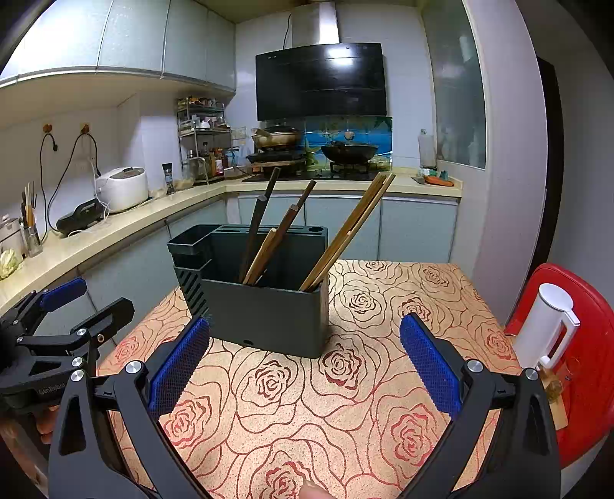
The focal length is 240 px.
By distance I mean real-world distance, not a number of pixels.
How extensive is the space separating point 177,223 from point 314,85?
1.164 metres

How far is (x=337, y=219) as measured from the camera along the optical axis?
112.3cm

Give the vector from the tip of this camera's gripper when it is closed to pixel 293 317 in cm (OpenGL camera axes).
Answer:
(-1.5, -4.2, -14.7)

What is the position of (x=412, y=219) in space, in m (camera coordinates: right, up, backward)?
(0.504, 0.152, -1.024)

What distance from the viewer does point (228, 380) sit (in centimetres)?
26.8

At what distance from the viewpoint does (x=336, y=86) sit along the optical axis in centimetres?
120.2

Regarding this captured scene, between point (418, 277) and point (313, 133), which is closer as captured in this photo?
point (418, 277)

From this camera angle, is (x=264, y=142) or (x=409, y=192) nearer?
(x=409, y=192)

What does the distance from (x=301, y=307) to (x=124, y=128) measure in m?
1.495

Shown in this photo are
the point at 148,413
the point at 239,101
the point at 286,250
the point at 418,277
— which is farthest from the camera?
the point at 239,101

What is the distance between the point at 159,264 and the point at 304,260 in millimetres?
771

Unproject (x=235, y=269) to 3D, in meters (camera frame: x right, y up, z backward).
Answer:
(-0.098, -0.025, -0.322)

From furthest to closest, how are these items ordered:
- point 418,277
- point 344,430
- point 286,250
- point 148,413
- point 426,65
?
point 426,65 → point 418,277 → point 286,250 → point 344,430 → point 148,413

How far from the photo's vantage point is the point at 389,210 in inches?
40.82

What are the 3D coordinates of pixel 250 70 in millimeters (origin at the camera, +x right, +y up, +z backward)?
(-412, 1367, -1360)

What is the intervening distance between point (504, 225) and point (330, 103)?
1.188 metres

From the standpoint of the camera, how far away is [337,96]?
1.233m

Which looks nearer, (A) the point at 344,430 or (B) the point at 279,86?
(A) the point at 344,430

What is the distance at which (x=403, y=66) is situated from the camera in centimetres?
111.3

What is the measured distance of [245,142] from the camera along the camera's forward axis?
1617 mm

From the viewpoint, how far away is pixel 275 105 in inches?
52.82

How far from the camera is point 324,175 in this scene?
1229 millimetres

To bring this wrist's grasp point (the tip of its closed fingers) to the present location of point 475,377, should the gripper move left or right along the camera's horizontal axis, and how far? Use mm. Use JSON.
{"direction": "right", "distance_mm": 50}

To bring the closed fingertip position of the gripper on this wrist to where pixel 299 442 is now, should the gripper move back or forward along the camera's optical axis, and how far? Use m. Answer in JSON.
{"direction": "forward", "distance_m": 0.060}

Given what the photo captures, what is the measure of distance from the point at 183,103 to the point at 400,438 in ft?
5.594

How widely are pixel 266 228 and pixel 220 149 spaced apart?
4.859 ft

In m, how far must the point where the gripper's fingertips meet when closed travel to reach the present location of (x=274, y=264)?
0.177
